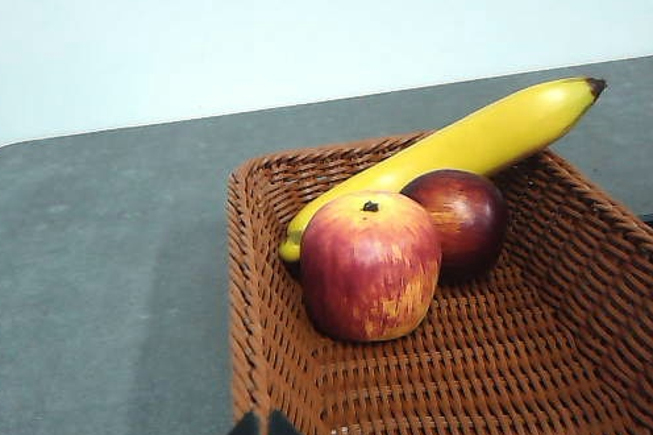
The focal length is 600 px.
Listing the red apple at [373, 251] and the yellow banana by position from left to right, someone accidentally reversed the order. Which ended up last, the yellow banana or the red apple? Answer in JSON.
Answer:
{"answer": "the red apple"}
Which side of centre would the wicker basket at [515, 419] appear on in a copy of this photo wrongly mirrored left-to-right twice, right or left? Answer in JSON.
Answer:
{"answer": "right"}
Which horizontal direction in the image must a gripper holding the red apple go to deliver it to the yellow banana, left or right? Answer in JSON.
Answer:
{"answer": "right"}
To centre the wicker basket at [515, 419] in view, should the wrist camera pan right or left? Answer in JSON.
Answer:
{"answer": "right"}
